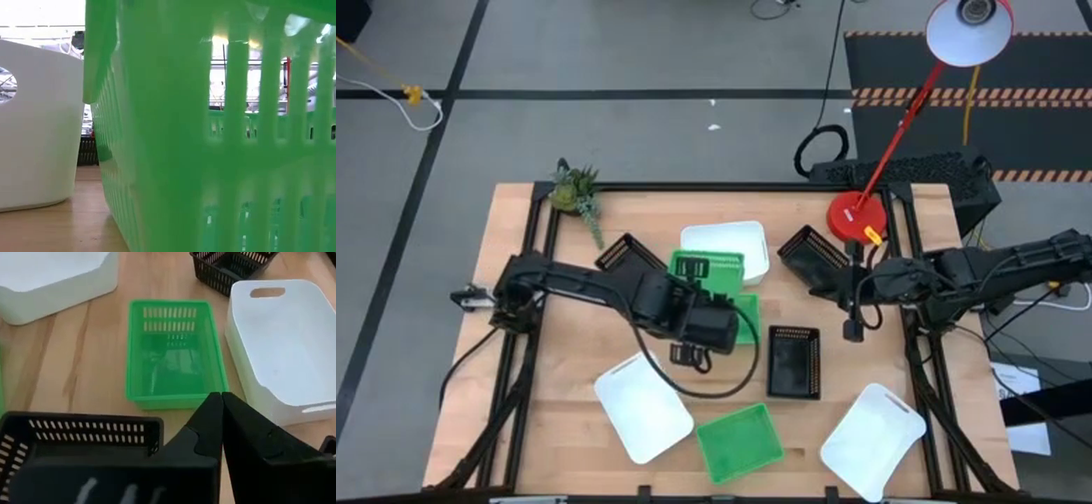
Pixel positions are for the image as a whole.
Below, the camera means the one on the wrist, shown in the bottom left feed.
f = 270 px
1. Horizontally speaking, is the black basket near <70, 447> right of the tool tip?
no
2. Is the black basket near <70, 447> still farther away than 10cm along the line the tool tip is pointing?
yes
